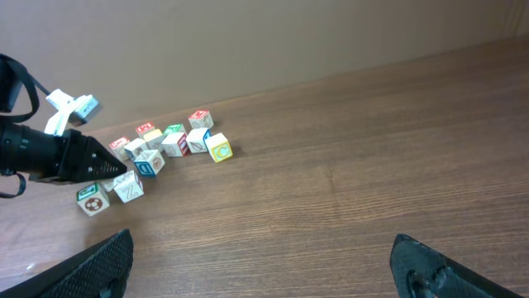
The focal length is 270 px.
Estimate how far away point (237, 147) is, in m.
0.44
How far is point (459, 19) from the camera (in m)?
0.53
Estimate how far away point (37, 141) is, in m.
0.31
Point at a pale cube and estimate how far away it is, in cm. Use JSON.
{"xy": [201, 120], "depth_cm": 49.3}
